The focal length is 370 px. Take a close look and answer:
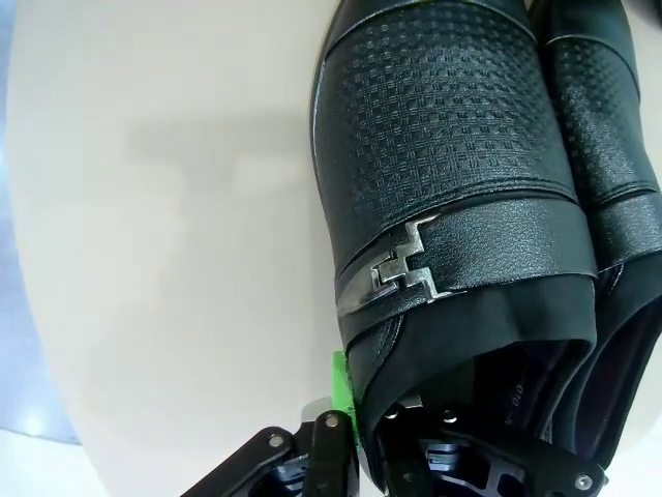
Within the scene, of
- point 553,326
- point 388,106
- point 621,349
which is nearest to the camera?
point 553,326

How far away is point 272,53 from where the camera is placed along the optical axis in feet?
0.448

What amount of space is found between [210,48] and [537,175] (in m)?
0.133

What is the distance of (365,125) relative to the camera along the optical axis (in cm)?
11.4

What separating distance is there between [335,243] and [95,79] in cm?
12.9

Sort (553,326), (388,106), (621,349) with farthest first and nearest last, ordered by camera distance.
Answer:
1. (621,349)
2. (388,106)
3. (553,326)

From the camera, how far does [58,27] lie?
110 millimetres

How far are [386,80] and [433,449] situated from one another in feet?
0.373

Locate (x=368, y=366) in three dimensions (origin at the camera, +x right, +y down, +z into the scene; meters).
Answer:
(0.009, 0.028, 0.104)

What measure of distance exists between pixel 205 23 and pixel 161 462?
24.5 centimetres

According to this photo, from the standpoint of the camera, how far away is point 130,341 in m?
0.168

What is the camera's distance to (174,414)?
188mm

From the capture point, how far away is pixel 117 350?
168 mm

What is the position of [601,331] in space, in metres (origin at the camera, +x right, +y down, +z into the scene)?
(0.094, 0.023, 0.109)

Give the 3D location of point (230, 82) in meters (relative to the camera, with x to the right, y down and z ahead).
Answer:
(-0.045, -0.077, 0.138)

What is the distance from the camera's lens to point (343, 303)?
11.9 centimetres

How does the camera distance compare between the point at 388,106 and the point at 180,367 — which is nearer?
the point at 388,106

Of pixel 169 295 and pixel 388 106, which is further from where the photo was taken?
pixel 169 295

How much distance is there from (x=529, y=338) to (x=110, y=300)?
17.7 cm

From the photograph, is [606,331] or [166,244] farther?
[166,244]

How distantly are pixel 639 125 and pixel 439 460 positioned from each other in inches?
6.83

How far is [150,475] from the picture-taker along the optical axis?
202mm

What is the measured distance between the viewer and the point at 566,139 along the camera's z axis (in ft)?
0.415
